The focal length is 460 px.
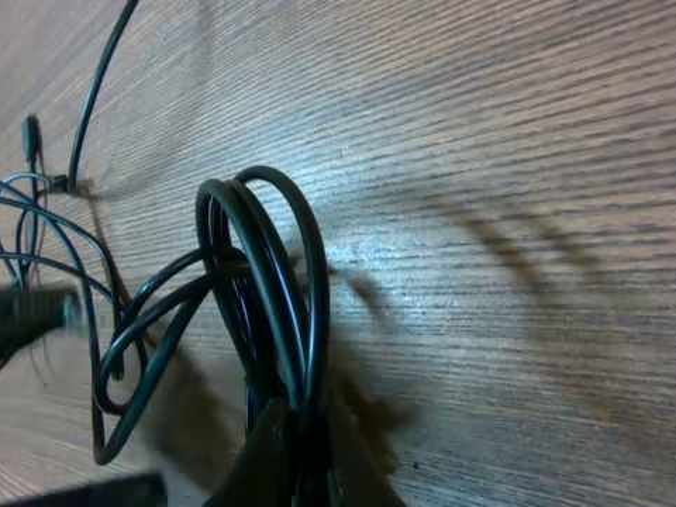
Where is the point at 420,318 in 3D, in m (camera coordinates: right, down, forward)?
(0.022, 0.018, 0.127)

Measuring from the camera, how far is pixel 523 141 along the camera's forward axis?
0.11 m

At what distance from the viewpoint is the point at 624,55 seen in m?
0.10

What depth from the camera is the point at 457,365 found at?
120 millimetres

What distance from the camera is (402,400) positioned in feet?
0.42

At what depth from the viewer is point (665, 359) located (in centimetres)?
9.6

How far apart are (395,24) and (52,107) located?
25.4 centimetres

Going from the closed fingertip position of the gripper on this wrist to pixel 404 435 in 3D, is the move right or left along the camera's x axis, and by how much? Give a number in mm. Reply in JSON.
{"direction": "right", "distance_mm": 25}

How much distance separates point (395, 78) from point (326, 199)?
4.2 centimetres

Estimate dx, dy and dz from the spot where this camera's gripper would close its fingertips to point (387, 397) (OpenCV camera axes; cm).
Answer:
(2.0, 0.7, 3.7)

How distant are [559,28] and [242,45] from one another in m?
0.12

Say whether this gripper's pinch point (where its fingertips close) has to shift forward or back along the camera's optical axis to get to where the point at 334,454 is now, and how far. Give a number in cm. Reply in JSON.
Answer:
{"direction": "back", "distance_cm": 2.7}

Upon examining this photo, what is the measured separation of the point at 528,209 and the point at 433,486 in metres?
0.08

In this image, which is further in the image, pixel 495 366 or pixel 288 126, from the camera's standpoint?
pixel 288 126

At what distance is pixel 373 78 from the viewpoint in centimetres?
14.0

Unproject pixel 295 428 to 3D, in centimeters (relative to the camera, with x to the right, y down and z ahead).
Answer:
(-0.8, 3.1, 8.1)

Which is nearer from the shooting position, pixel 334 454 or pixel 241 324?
pixel 334 454

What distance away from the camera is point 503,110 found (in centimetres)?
11.6

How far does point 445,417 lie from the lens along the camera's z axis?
12.2 cm

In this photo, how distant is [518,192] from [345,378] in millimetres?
73

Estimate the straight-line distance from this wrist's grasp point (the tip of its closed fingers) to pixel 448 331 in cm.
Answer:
4.7

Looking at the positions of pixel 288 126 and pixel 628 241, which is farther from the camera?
pixel 288 126

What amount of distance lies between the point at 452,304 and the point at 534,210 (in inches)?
1.21

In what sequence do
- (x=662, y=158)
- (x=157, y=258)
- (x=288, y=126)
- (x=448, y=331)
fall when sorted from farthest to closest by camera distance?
(x=157, y=258) > (x=288, y=126) > (x=448, y=331) > (x=662, y=158)

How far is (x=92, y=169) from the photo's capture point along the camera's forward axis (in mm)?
246

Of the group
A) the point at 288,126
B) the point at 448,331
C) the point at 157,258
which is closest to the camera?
the point at 448,331

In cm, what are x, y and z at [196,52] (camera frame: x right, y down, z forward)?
(-6.2, -8.7, 19.4)
